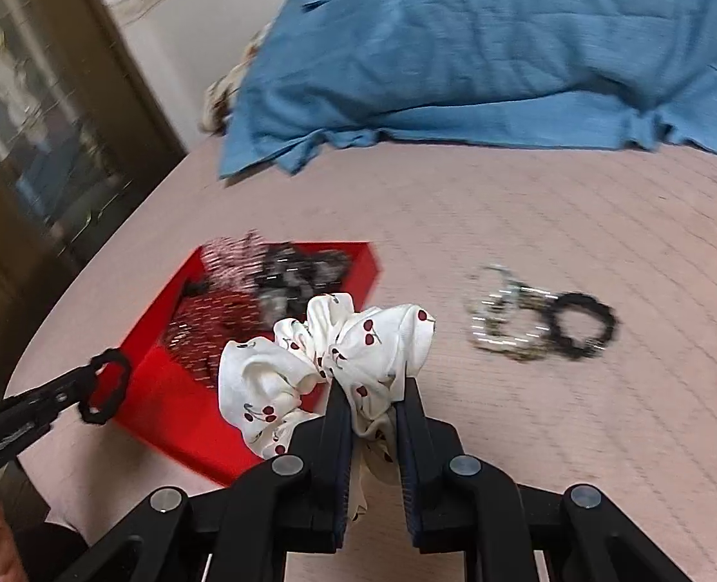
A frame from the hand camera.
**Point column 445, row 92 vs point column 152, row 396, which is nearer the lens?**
Point column 152, row 396.

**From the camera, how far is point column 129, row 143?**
~1064 mm.

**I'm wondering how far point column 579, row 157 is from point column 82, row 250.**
~1235 mm.

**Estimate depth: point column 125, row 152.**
~1057 mm.

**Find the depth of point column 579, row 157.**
~393 mm.

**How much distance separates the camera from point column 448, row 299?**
~321 mm.

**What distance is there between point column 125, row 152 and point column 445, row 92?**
~1048 mm.

